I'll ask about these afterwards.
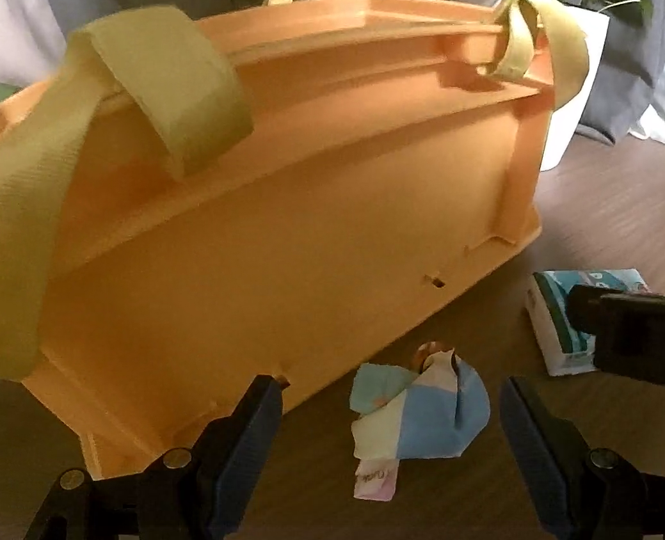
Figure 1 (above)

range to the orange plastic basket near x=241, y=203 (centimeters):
10.6
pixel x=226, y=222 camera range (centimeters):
10.7
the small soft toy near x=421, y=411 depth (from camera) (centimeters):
12.3
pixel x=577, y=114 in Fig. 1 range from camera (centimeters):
27.6
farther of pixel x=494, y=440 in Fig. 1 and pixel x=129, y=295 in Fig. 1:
pixel x=494, y=440 in Fig. 1
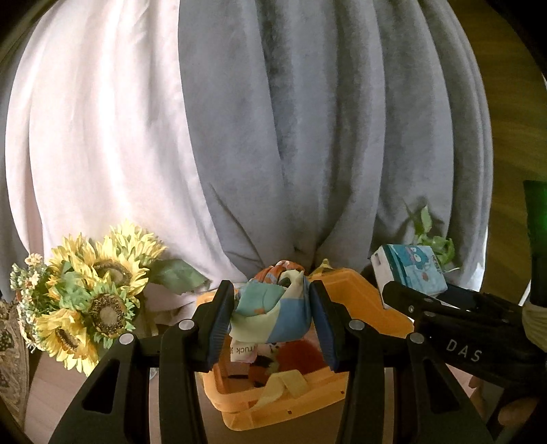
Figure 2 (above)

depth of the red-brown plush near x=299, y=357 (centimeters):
27.5
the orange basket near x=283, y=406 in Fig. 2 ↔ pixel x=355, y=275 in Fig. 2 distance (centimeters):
26.2
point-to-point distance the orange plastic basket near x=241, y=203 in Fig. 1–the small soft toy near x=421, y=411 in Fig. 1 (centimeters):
8.7
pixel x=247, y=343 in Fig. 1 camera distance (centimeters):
14.4
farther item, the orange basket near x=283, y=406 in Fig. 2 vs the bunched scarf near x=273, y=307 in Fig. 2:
orange basket
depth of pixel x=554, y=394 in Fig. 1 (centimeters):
15.7
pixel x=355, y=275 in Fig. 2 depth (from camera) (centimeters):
36.7
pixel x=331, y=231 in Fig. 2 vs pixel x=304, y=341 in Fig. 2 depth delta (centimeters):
9.6
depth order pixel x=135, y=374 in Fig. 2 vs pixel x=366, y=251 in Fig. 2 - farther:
pixel x=366, y=251 in Fig. 2
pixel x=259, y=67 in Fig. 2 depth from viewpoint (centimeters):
22.7
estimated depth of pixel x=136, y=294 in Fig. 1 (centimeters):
10.0
